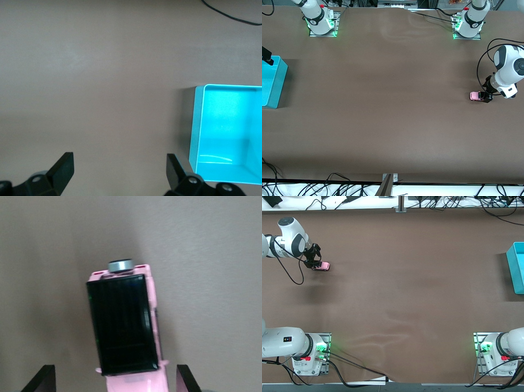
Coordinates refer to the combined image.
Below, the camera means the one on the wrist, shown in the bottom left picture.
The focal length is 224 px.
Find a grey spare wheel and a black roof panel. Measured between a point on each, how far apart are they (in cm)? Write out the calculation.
Grey spare wheel: pixel (120, 265), depth ≈ 16.9 cm
Black roof panel: pixel (123, 325), depth ≈ 15.9 cm
Gap across the image ≈ 4.4 cm
Depth gap = 16.9 − 15.9 = 1.0 cm
Straight-line distance = √(gap across the image² + depth gap²) = √(4.4² + 1.0²) = 4.5 cm
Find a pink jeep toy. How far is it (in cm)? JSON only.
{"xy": [129, 344], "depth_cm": 16.1}
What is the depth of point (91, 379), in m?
0.215
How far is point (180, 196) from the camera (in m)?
0.194
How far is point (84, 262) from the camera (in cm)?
20.4
